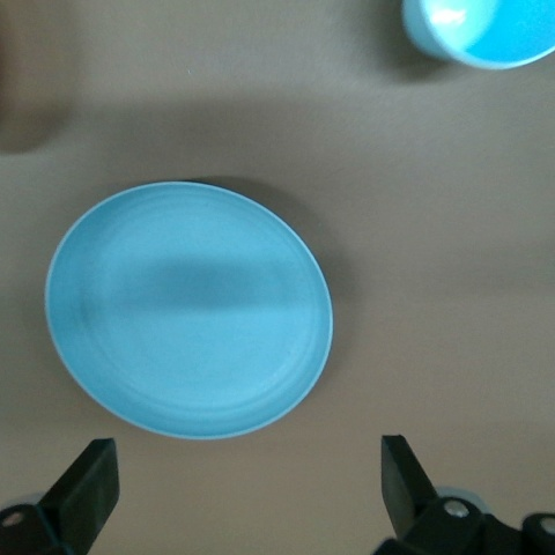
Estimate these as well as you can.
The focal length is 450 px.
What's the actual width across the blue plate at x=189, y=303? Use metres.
0.204 metres
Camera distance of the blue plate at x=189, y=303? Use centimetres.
33.0 centimetres
